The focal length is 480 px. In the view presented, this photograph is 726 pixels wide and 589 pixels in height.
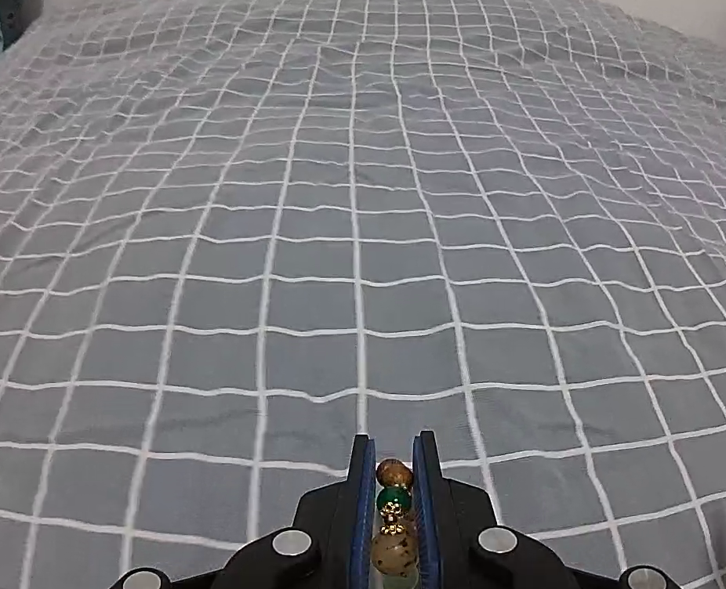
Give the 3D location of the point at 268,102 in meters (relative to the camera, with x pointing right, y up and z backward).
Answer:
(-0.102, 0.206, -0.484)

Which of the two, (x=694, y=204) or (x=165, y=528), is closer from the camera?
(x=165, y=528)

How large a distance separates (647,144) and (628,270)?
11.81 inches

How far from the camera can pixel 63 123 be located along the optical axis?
46.8 centimetres

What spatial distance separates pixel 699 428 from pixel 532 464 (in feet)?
0.332

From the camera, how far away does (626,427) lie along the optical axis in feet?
0.641

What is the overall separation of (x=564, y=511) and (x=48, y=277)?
0.315 metres

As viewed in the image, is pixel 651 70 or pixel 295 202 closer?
pixel 295 202

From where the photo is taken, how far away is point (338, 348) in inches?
8.91

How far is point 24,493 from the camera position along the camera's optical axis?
0.159 meters

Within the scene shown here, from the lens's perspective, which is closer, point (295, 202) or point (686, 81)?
point (295, 202)

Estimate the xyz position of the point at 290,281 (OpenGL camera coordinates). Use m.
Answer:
(-0.039, 0.007, -0.259)

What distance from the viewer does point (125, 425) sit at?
189 millimetres

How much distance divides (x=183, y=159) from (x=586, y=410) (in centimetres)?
35.3

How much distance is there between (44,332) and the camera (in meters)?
0.228

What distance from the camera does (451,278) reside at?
0.265 m

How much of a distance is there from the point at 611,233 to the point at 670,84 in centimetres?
59.4

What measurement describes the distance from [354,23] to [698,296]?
0.645m

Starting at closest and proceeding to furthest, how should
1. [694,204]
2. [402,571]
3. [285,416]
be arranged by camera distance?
[402,571]
[285,416]
[694,204]

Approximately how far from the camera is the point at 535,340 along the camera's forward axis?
9.10 inches

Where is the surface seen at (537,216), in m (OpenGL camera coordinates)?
(0.123, 0.057, -0.324)

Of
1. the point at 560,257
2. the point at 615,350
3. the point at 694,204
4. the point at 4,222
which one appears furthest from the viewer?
the point at 694,204

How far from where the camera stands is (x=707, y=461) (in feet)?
0.593
